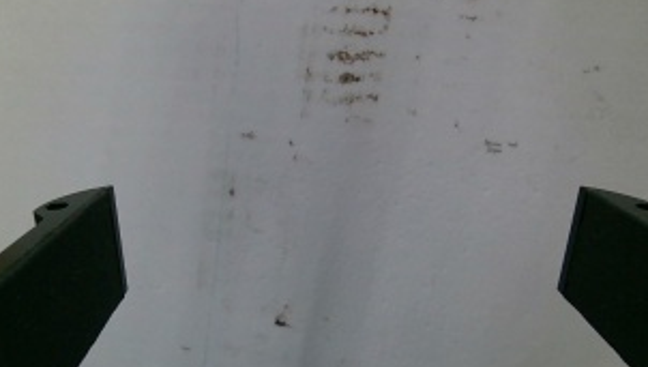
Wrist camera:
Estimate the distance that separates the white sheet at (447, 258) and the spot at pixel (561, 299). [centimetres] 6.0 cm
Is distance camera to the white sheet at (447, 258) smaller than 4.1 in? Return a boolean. false
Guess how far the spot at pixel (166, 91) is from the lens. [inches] Close to 9.8 in.
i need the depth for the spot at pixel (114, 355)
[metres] About 0.261 m.
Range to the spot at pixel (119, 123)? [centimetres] Looks like 25.3 cm.
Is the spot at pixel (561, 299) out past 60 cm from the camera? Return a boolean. false
